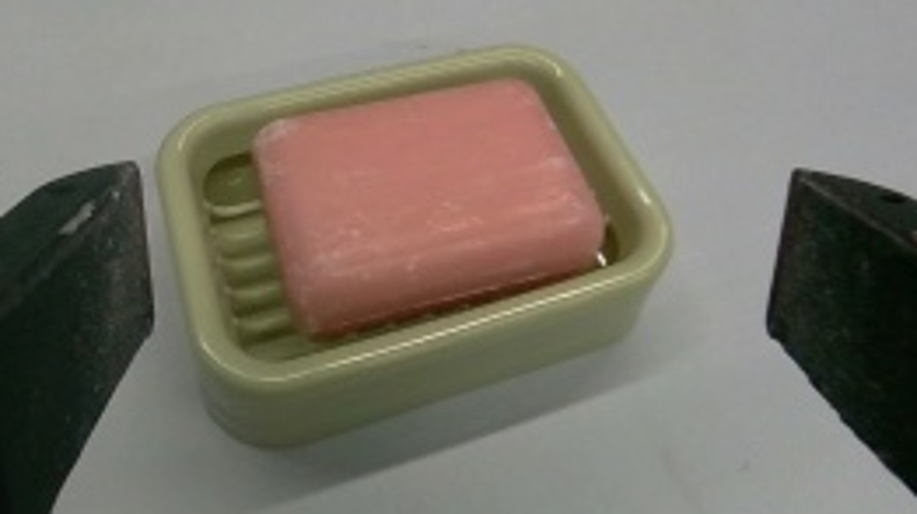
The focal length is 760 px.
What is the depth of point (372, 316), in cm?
17.1
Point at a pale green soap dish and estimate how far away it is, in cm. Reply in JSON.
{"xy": [295, 389], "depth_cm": 16.4}
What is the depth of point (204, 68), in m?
0.26
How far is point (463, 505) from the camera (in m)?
0.18
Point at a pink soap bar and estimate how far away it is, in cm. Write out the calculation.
Pixel: (432, 211)
Endpoints: (275, 234), (574, 163)
Size in the image = √((574 - 275)² + (234 - 163)²) = 307 px
Actual size ≈ 7.4 cm
Depth = focal length × actual size / size in the image = 760 × 7.4 / 307 = 18.3 cm
